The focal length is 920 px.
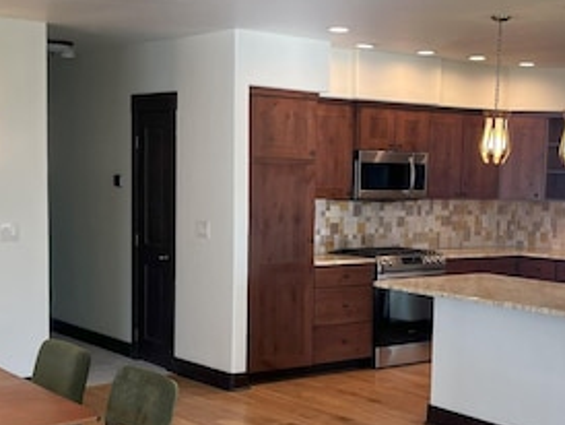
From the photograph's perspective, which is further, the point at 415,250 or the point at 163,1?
the point at 415,250

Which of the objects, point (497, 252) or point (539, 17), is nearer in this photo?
point (539, 17)

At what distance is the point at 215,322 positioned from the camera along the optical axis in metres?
6.89

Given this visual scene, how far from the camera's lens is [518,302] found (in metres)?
4.96

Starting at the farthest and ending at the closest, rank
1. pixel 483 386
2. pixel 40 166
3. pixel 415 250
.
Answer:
1. pixel 415 250
2. pixel 40 166
3. pixel 483 386

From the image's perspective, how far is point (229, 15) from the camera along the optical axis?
6.03m

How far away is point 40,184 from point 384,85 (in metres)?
2.93

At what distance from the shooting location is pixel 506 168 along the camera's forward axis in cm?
856

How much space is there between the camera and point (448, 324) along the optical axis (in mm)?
5728

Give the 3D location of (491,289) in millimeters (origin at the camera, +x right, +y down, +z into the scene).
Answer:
(1254, 463, 5439)

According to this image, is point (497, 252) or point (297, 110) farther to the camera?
point (497, 252)

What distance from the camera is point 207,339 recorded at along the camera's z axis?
22.9 ft

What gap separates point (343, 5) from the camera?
550 centimetres

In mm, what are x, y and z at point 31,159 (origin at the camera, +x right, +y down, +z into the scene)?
(-1711, -353, 6491)

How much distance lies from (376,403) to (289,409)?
0.65m

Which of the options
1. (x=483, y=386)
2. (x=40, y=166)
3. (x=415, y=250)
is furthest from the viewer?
(x=415, y=250)

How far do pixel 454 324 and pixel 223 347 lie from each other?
191cm

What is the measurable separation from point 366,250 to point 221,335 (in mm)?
1694

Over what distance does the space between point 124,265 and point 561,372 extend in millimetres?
4139

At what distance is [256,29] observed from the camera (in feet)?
21.9

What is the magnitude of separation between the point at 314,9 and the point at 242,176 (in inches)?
59.8

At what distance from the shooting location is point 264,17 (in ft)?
19.9

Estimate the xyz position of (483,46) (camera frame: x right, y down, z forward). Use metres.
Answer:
(1.56, -1.28, 7.13)
